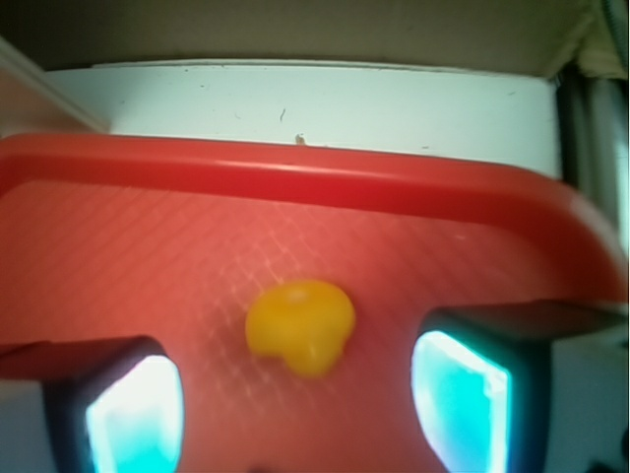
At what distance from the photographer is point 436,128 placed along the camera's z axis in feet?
0.46

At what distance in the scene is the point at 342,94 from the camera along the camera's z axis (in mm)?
146

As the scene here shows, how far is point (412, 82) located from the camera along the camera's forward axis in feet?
0.47

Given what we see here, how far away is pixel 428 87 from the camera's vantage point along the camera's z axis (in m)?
0.14

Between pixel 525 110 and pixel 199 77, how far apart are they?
0.495 ft

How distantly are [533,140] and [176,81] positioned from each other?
0.17 meters

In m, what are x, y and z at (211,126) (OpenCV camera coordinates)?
(-0.041, -0.054, 0.151)

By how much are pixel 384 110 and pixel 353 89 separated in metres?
0.02

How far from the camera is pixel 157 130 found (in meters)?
0.15

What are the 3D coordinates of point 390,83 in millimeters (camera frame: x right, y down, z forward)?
(41, -71, 144)

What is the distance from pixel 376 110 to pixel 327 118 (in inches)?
0.87

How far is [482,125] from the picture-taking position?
137 millimetres

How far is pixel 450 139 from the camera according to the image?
0.452 feet

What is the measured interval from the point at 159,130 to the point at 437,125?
0.13 meters

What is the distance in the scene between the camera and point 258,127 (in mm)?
149

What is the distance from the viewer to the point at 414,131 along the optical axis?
140 millimetres

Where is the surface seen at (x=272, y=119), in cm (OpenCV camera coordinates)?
(-1.2, -5.6, 14.8)

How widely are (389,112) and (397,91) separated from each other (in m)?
0.01
